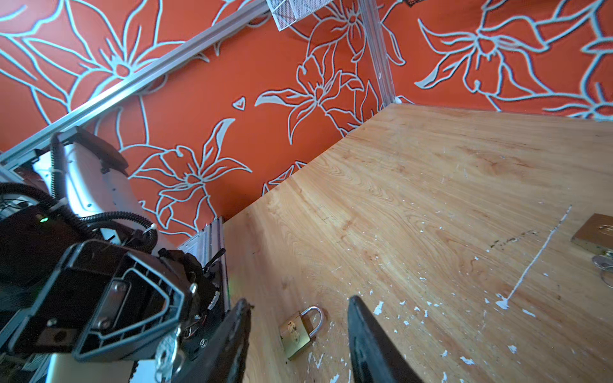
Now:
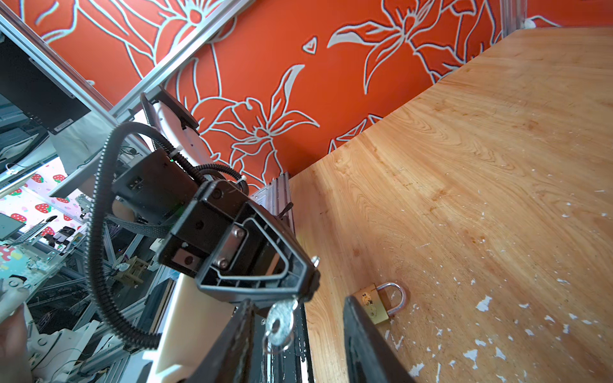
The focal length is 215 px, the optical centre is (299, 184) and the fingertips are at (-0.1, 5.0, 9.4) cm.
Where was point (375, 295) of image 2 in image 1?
[298, 321]
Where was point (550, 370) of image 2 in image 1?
[419, 349]
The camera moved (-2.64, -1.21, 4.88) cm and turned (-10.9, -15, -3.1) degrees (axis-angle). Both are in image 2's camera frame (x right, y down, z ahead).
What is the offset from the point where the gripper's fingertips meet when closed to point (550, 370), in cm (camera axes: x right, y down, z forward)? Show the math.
In image 1: (419, 349)
Lens distortion: small
Without the rotation = (419, 349) rotated by (10.9, 15, 3.1) degrees = (474, 323)
Shift in x = 474 - 550 = -76 px
Pixels from centre = 474 - 299 = 175 px
Depth = (focal length * move right - pixels from centre * move ahead) / shift = (215 * (-2.64) - 175 * 4.88) / (-76) = (-567.6 - 854) / (-76) = -1421.6 / (-76) = 18.7 cm
Right of the camera ~ 21.8 cm
Down from the camera ~ 15.1 cm
From the fingertips = (right, down, depth) - fingertips = (21.8, 15.1, 18.7) - (-0.1, 5.0, 9.4) = (21.9, 10.1, 9.3) cm
If I closed now, would that point be between the fingertips? no
